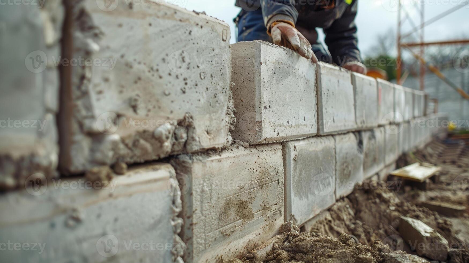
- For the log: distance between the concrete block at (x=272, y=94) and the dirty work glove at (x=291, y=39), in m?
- About 0.18 m, straight-line.
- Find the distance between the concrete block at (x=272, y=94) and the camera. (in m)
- 0.78 m from the camera.
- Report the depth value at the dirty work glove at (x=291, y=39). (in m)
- It's roughly 0.87 m from the lens.
